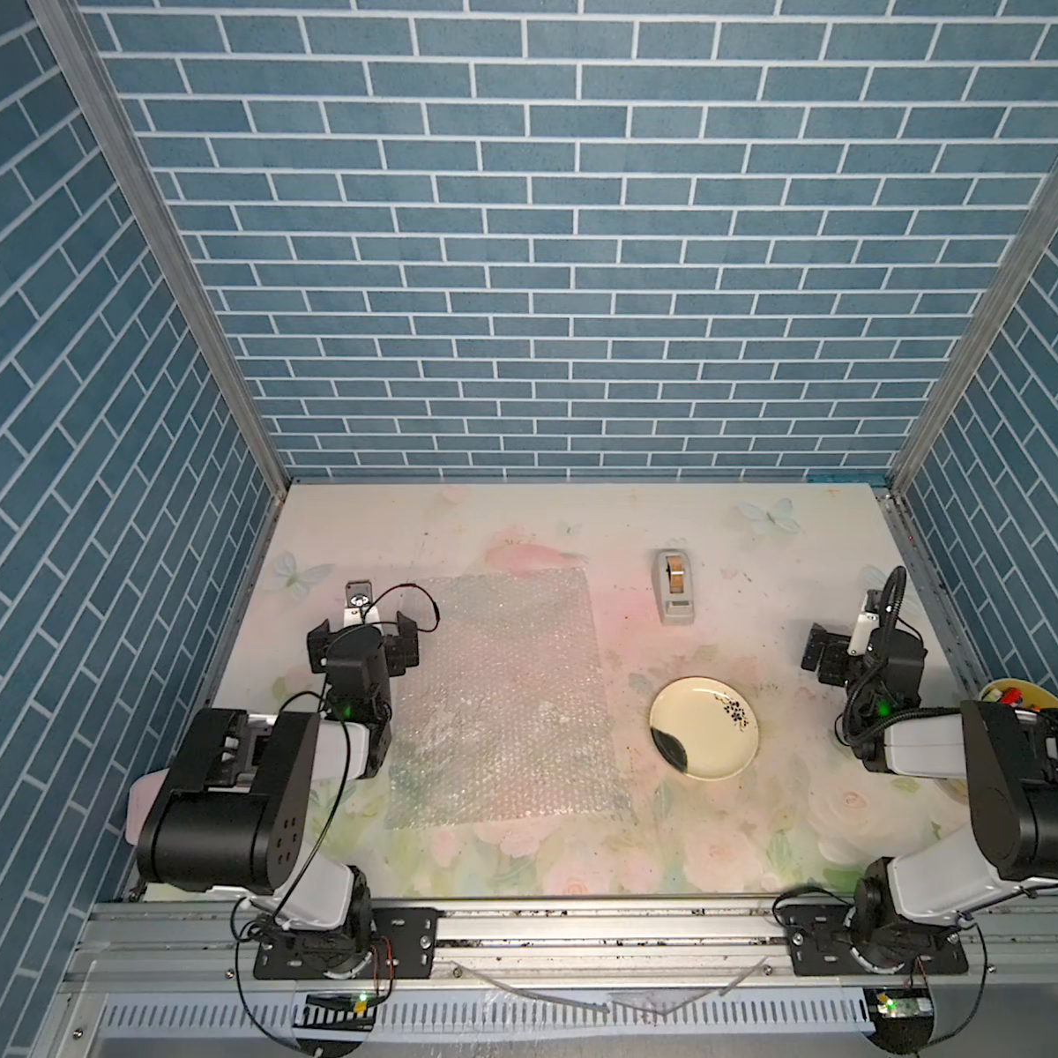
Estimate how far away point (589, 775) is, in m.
0.880
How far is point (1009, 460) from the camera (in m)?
0.974
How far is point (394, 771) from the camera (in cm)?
88.2
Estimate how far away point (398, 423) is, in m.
1.169
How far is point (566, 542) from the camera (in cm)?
114.8
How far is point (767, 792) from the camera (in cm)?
87.0
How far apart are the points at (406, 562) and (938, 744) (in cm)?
81.2
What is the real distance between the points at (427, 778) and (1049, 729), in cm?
69.9
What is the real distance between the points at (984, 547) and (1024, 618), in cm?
13.4
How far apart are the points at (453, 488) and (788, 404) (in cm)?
62.5
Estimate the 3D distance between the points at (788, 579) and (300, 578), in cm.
82.8
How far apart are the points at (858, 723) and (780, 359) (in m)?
0.600
